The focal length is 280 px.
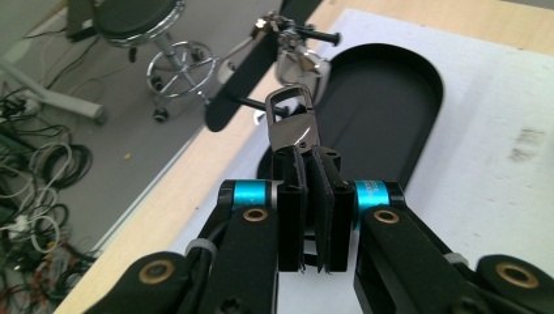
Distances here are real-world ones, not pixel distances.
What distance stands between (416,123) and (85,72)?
171.2cm

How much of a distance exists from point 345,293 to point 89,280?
31.0 centimetres

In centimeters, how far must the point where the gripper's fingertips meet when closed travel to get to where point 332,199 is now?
3.4

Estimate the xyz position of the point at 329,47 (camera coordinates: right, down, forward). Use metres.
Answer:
(0.081, -0.168, 0.435)

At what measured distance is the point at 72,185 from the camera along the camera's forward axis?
1192 millimetres

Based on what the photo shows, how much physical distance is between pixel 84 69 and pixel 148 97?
1.641 feet

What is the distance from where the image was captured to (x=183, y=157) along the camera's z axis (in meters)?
0.410

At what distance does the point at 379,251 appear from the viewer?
0.202ft

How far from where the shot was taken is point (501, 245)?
0.275 meters

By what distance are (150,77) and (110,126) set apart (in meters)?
0.303

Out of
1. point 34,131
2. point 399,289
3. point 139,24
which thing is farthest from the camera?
point 34,131

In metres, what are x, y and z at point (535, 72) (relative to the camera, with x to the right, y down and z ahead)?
(0.324, -0.106, 0.354)

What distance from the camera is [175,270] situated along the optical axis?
5.7 cm

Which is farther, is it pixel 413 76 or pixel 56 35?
pixel 56 35

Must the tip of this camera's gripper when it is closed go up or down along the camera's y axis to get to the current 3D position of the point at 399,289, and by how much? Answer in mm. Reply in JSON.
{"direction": "down", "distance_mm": 17}

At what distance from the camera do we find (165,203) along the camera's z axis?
1.246 ft

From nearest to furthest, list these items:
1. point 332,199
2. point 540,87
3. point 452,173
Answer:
point 332,199 → point 452,173 → point 540,87

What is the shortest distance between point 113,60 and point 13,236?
92.9 cm

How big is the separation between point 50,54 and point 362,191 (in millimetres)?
2141

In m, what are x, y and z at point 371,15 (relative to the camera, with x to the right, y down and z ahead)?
(0.151, -0.227, 0.451)

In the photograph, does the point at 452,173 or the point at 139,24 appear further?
the point at 139,24

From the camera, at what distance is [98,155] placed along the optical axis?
124.0cm

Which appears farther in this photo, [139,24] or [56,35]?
[56,35]

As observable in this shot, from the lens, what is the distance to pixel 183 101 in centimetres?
128.7

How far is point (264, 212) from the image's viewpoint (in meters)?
0.074

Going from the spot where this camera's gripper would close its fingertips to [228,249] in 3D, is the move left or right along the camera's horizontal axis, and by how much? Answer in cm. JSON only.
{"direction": "left", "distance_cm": 2.0}

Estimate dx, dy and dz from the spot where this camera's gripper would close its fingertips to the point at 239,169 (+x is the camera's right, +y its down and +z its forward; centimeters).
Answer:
(-5.7, 0.8, 24.9)
